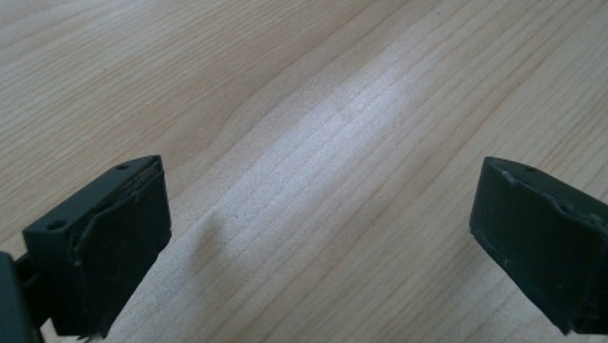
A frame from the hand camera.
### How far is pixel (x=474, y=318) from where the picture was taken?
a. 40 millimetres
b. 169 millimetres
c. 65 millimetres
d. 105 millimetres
d. 105 millimetres

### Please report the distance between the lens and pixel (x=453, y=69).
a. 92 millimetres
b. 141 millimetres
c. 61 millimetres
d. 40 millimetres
b. 141 millimetres

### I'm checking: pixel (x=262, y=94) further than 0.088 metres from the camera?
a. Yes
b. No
a. Yes

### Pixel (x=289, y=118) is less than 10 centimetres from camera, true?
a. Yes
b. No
b. No

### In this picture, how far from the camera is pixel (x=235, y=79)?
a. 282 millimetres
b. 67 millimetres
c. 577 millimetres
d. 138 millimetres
d. 138 millimetres

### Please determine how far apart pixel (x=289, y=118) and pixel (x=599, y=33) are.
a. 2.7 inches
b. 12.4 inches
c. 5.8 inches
c. 5.8 inches

